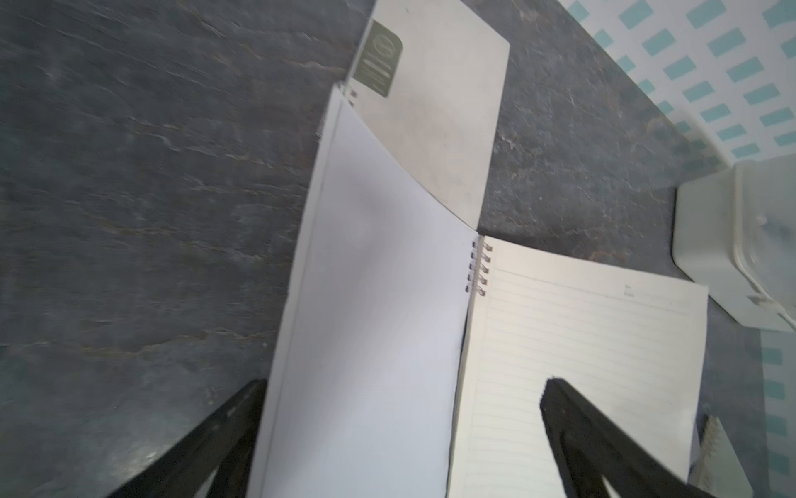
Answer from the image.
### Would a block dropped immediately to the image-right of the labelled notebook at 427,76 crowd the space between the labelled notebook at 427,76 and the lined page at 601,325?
yes

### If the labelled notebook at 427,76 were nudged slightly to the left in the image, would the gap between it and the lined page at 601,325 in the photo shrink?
no

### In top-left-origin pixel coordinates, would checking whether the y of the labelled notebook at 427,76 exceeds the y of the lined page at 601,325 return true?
no

